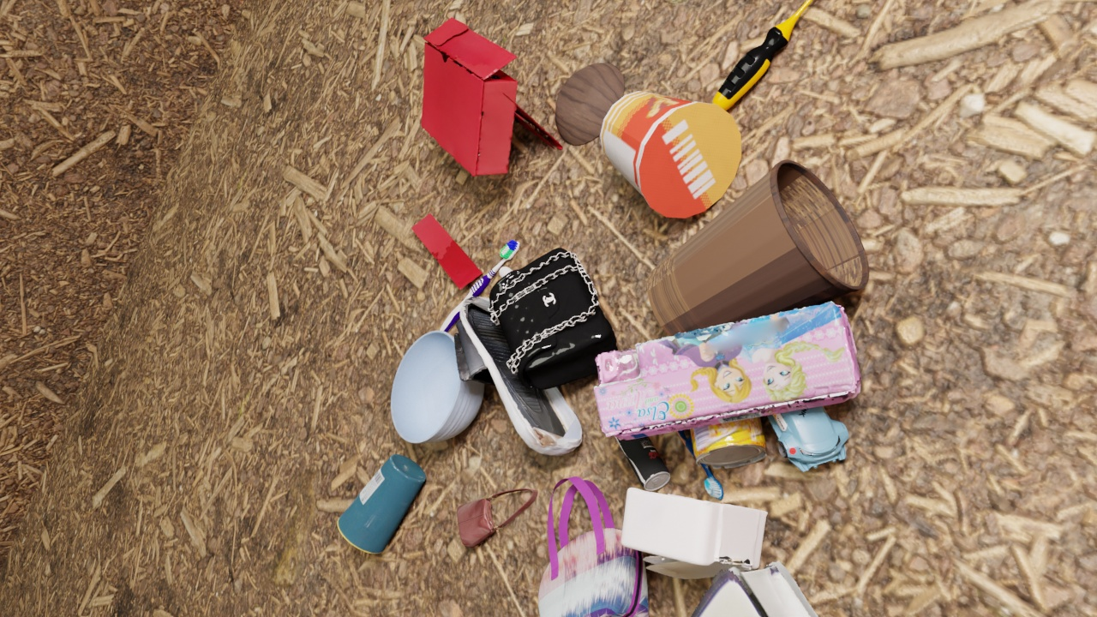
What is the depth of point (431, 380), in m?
1.02
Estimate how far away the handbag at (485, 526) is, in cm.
95.7
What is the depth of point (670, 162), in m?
0.81
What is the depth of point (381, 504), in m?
1.05
